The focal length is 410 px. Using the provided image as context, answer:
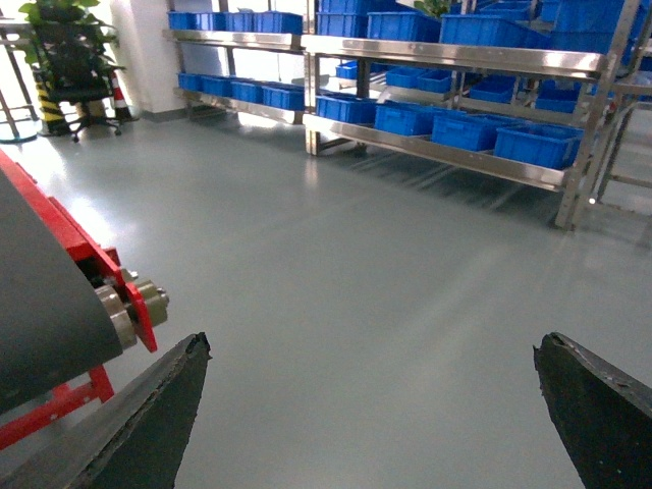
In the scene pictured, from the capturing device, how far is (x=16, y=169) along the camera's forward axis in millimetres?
822

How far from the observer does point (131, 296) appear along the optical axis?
48.6cm

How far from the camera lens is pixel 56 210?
675 millimetres

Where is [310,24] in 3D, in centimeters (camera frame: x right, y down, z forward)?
(-15.5, -162.1, 287.2)

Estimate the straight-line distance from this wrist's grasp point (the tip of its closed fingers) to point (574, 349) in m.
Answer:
0.046

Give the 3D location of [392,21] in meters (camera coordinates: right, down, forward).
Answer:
(0.357, -1.374, 2.401)

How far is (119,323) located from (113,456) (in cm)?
46.7

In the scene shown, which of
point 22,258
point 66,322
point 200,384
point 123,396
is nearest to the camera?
point 123,396

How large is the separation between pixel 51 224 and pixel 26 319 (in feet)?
0.795

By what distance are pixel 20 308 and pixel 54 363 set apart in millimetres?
78

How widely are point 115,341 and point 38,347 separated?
0.240ft

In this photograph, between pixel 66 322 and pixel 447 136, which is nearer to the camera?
pixel 66 322

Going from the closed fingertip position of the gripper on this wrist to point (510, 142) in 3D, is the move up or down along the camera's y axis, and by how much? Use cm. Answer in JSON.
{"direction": "up", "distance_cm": 63.0}

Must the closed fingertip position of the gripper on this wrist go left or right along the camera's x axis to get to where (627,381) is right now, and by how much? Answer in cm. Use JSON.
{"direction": "right", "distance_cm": 5.2}

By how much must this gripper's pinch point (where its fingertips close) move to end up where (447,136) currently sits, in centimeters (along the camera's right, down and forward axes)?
(68.7, -73.7, 236.0)

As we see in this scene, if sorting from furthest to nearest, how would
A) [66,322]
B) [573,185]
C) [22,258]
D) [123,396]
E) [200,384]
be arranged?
[573,185], [22,258], [66,322], [200,384], [123,396]

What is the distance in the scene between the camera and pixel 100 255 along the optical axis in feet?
1.809

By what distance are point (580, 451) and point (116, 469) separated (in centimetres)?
8.9

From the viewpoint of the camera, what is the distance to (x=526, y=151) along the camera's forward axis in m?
2.164

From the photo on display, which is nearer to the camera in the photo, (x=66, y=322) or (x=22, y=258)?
(x=66, y=322)

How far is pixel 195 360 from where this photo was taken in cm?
9.0

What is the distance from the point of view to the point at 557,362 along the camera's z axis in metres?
0.092

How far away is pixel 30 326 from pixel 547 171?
2.263 metres

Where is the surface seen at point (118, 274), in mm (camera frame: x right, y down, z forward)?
(-272, 26, 520)

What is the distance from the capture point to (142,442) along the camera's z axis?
0.071 m

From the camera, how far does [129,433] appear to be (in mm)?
67

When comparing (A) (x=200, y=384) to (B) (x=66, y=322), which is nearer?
(A) (x=200, y=384)
